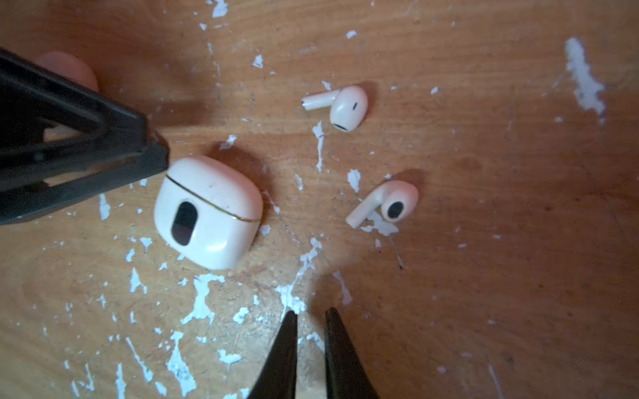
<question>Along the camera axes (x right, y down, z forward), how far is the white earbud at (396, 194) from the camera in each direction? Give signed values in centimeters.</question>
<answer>(3.2, 0.0, 8.5)</answer>
